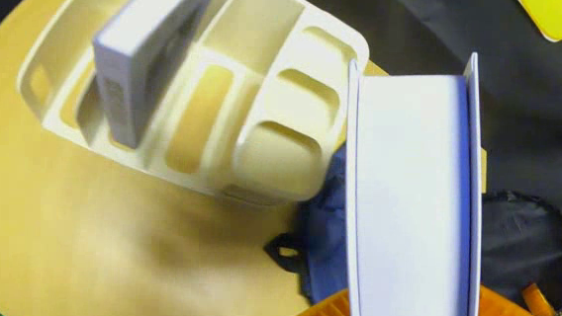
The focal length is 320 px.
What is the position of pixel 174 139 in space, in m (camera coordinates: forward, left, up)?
(0.440, 0.159, 0.028)

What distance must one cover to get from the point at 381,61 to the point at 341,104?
0.324 m

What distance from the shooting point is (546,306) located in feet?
0.834

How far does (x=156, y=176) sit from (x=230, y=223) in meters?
0.130

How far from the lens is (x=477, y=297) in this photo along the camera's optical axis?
0.070m

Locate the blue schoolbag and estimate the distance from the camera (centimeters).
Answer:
(327,238), 45.5 centimeters

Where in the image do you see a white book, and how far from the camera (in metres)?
(411,228), 0.083 metres

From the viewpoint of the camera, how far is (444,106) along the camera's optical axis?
3.23 inches

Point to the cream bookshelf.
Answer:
[262,90]

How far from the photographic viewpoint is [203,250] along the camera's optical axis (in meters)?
0.426

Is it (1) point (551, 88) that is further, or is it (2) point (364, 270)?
(1) point (551, 88)

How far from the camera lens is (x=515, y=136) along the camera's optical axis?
0.563 meters

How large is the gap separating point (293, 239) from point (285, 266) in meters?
0.049

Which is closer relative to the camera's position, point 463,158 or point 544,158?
point 463,158

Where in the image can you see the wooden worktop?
(84, 258)

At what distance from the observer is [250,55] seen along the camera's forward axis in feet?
1.419

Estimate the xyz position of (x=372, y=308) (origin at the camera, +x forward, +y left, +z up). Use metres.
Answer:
(0.084, -0.024, -0.053)

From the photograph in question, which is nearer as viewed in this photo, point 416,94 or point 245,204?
point 416,94

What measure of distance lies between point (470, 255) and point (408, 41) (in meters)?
0.544

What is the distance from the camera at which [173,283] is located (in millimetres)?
401

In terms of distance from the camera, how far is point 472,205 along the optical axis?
7.5 centimetres
